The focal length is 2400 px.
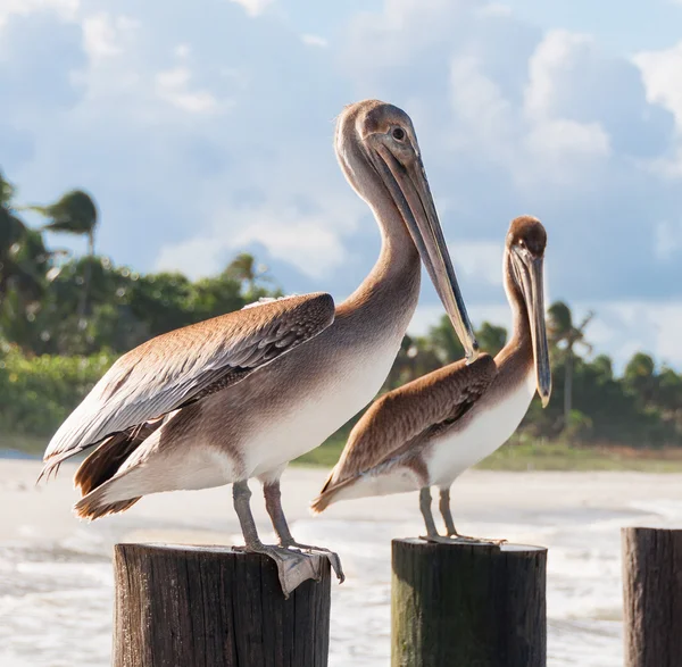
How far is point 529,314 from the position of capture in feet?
35.3

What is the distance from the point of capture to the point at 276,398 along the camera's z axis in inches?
248

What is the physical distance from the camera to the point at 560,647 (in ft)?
50.6

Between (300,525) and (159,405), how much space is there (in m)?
21.0

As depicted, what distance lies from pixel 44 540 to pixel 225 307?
50.5 metres

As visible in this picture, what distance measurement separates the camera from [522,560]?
777cm

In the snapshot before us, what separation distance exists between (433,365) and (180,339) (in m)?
64.4

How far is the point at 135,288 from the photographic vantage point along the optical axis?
77.3 meters

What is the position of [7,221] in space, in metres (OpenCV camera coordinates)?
(-9.40, -3.17, 67.56)

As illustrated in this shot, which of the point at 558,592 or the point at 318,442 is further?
the point at 558,592

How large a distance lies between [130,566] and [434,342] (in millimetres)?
67315

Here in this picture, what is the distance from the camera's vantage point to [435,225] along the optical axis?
701 centimetres

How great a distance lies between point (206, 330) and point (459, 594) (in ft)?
5.85

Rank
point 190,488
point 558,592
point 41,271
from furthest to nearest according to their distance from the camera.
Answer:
1. point 41,271
2. point 558,592
3. point 190,488

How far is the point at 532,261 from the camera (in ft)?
34.9

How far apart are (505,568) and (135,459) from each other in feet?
5.76

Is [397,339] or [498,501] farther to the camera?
[498,501]

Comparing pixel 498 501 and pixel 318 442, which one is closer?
pixel 318 442

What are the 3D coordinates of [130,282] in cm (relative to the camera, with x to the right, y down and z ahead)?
(-684, -166, 7775)

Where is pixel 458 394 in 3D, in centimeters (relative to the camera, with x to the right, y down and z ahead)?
(49, 26, 996)

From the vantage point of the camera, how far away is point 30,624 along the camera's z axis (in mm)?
15461

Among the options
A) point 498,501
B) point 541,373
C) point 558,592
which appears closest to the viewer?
point 541,373

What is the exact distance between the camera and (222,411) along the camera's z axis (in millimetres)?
6316
